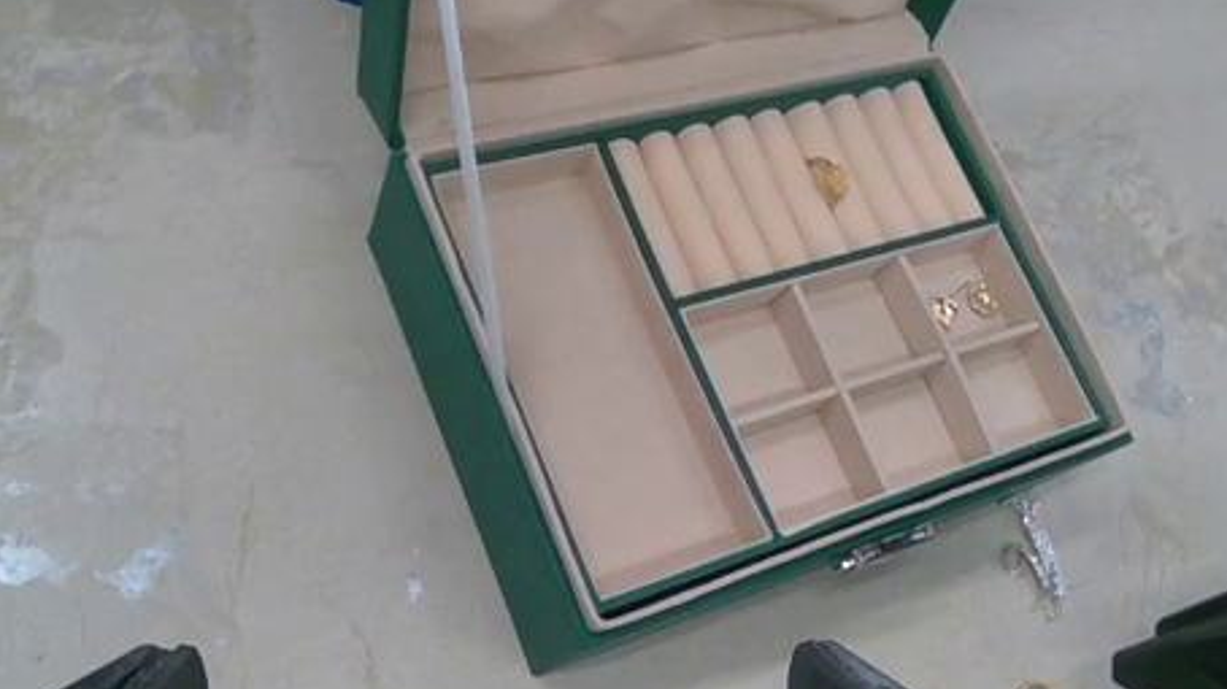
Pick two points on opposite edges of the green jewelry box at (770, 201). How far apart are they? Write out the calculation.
Physical span ~ 24.0 cm
Endpoints: (376, 254), (1003, 171)
Apparent span = sqrt((1003 - 376)**2 + (254 - 171)**2) = 632 px
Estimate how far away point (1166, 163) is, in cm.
55.6
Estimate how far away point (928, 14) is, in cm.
44.9
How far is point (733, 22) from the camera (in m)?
0.416
